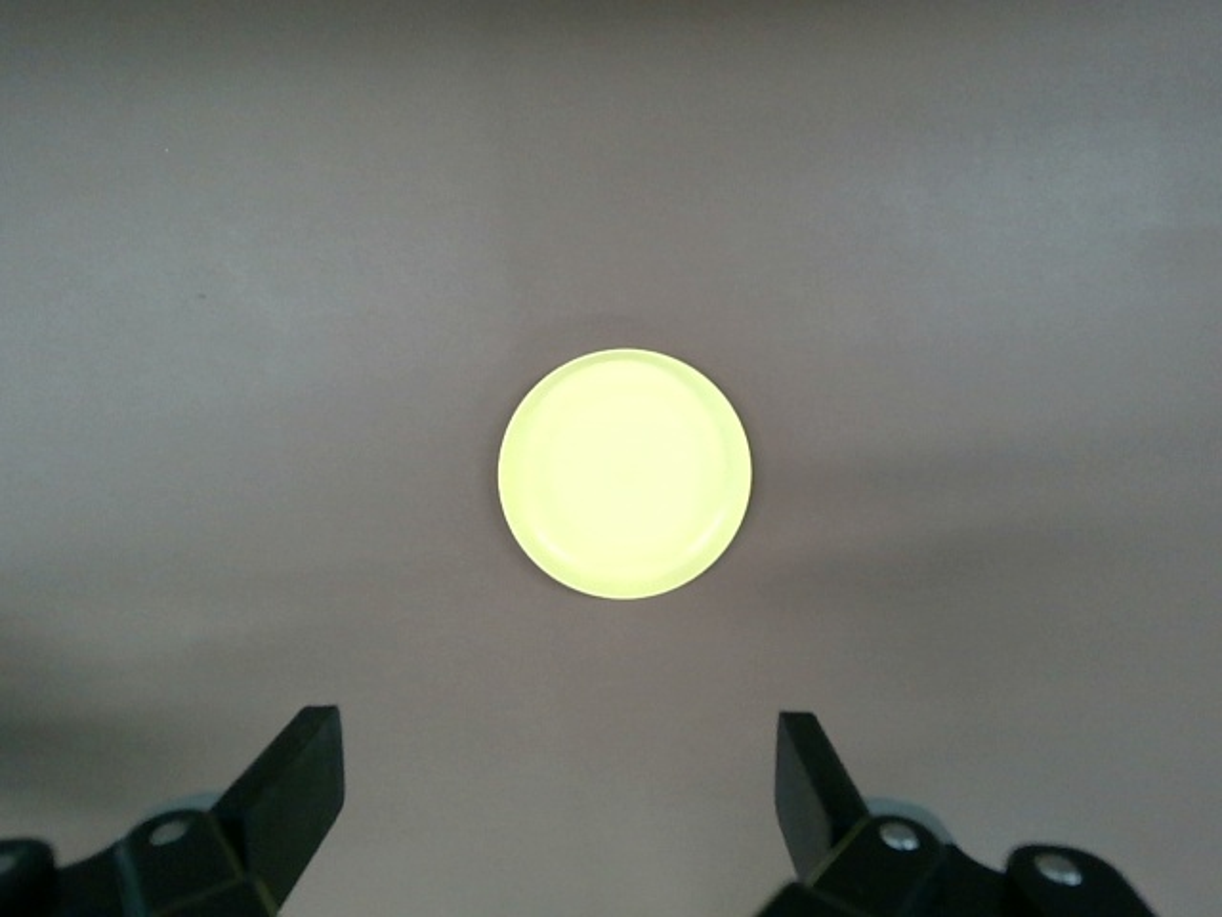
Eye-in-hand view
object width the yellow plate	0.188 m
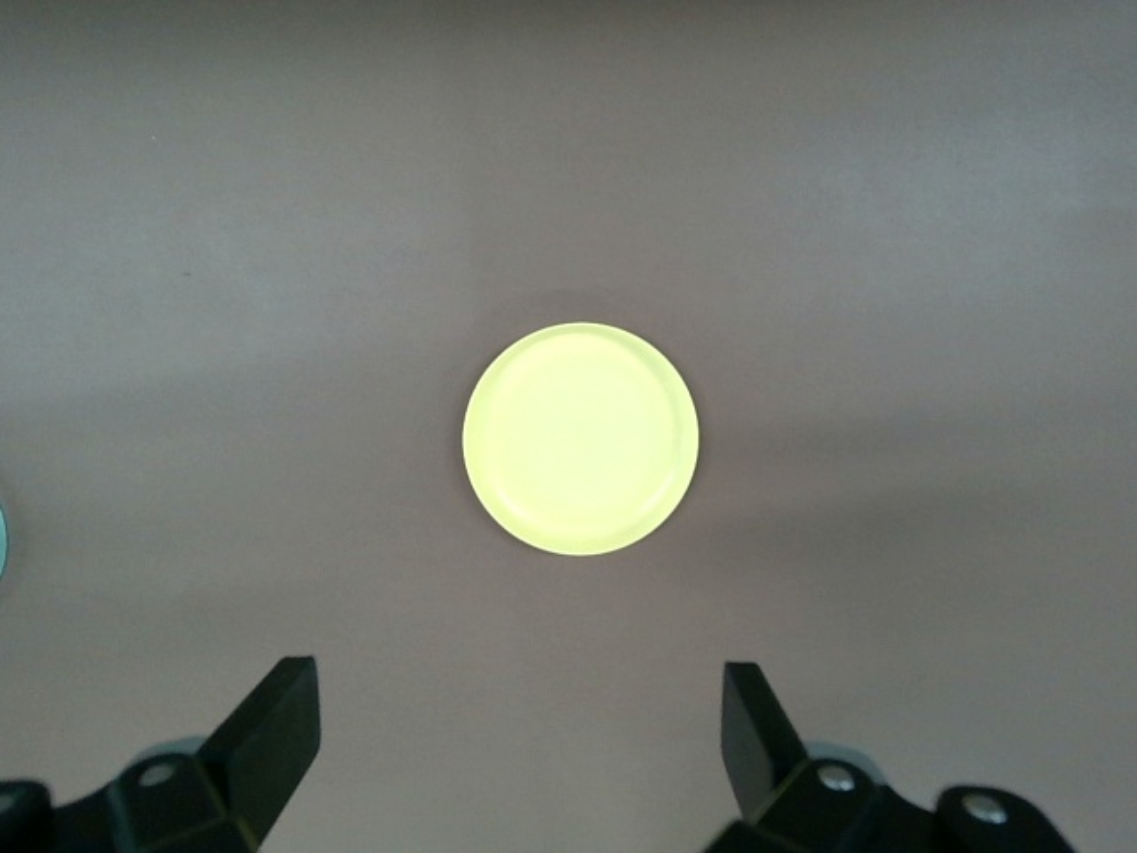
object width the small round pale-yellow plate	0.186 m
